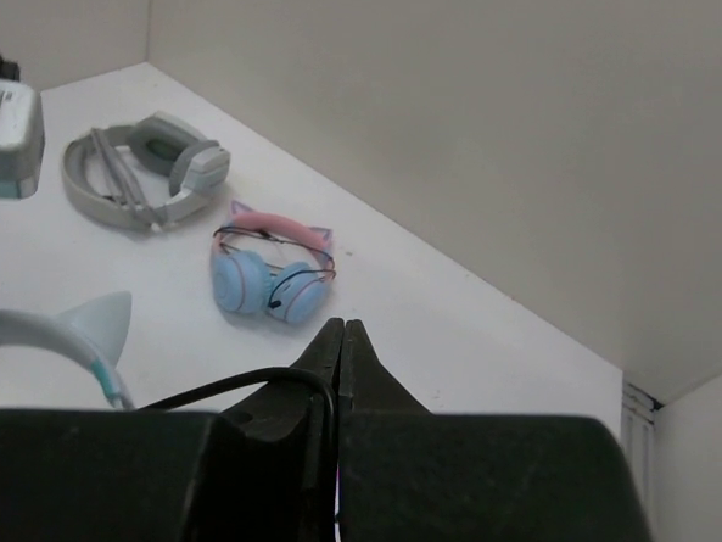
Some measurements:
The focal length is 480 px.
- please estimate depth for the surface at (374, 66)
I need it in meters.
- 0.75 m
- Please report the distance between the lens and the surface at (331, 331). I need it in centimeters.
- 13 cm
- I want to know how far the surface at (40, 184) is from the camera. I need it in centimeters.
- 66 cm
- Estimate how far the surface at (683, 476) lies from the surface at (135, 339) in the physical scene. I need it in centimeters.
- 80 cm
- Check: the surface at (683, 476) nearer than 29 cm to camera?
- no
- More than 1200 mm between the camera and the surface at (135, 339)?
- no
